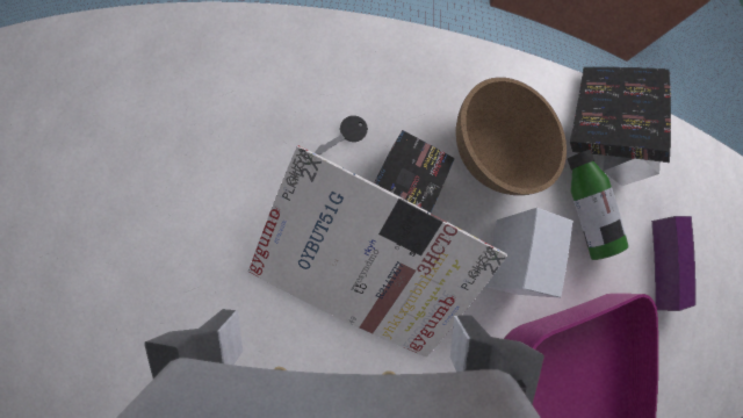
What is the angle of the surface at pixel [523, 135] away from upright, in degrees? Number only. 33
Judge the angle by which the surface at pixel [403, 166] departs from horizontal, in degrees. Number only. 0
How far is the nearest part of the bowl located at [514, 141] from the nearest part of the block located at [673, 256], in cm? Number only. 21
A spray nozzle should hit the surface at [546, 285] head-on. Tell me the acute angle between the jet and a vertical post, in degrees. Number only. 0
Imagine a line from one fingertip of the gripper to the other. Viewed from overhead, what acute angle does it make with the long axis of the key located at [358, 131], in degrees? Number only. 53
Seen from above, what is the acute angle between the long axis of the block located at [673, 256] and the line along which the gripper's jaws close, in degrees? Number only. 89
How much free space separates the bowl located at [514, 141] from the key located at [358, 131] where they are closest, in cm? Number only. 8
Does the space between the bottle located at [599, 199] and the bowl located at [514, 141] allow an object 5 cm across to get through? no
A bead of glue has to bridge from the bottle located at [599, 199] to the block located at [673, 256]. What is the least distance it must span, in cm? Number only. 10
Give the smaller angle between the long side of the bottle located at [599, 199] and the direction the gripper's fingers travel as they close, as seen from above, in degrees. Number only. 72
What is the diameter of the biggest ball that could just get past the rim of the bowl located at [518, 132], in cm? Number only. 10
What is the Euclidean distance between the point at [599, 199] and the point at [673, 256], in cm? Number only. 17
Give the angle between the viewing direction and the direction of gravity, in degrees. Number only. 13
